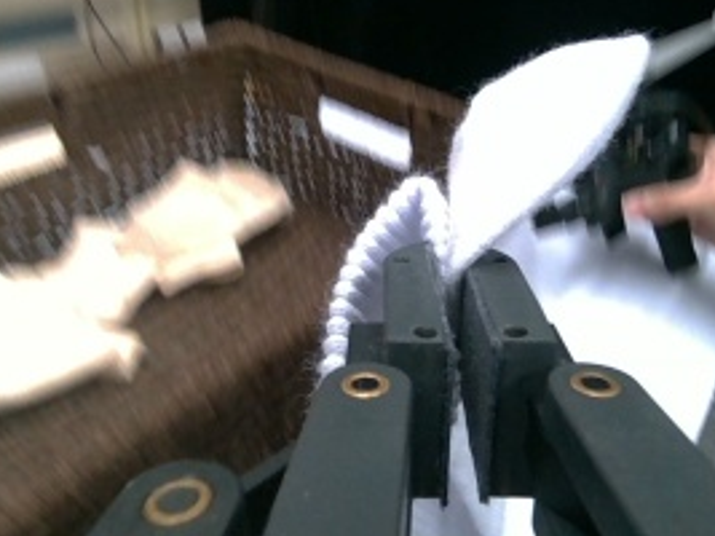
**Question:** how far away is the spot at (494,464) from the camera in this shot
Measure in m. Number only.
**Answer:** 0.079

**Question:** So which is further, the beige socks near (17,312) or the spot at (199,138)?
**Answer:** spot at (199,138)

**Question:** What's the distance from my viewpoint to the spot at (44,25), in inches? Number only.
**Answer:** 56.1

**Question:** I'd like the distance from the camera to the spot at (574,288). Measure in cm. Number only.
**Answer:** 41.6

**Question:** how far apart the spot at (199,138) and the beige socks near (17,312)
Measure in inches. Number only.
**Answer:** 7.6

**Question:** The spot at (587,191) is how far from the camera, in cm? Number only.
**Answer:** 38.5

